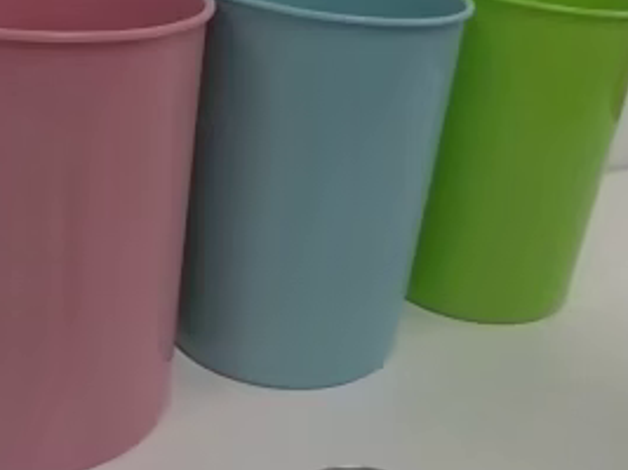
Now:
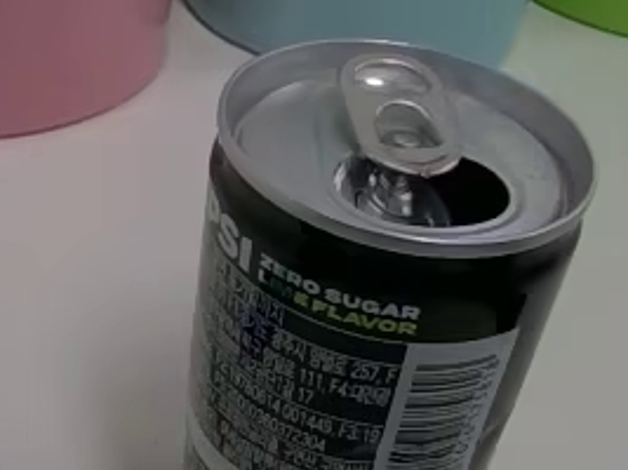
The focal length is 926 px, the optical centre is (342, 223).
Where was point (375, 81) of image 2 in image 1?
out of view
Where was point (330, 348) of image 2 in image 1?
out of view
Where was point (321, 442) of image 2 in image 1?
out of view
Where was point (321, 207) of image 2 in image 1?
out of view
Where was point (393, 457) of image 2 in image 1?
out of view
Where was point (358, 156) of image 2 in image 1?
out of view
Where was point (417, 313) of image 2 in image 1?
out of view
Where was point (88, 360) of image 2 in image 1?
out of view
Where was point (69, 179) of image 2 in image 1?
out of view
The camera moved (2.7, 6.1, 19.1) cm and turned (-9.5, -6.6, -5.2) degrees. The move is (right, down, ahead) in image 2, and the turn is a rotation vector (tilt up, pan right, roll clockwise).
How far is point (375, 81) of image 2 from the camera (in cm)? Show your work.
In image 1: out of view, so can't triangulate
Depth ~ 13.8 cm
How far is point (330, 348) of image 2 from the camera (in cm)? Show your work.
In image 1: out of view, so can't triangulate
Depth ~ 11.7 cm
